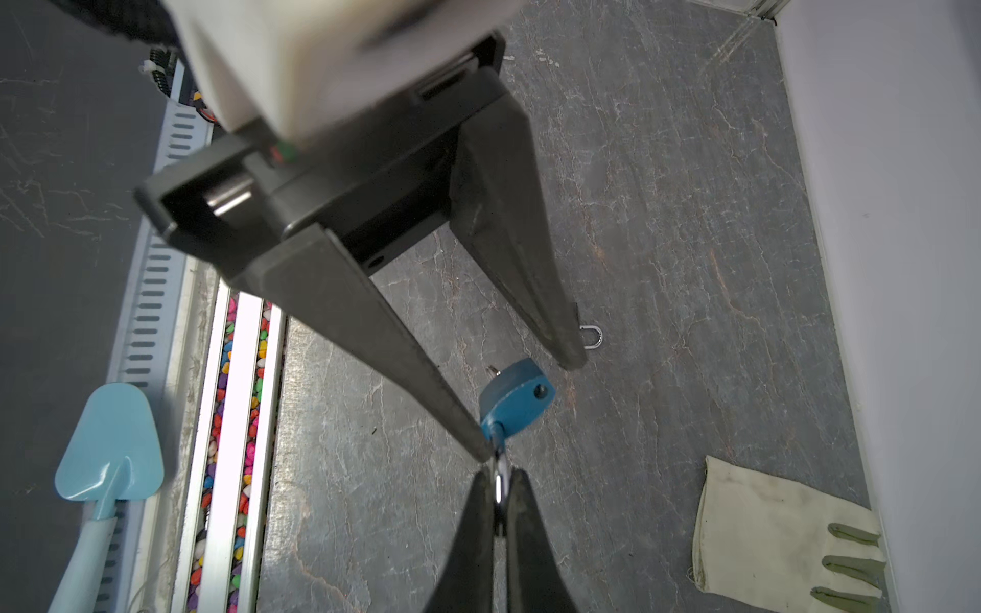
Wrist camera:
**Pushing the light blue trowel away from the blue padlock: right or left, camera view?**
Left.

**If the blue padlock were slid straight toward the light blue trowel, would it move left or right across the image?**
Left.

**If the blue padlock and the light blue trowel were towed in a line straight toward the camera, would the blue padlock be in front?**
Yes.

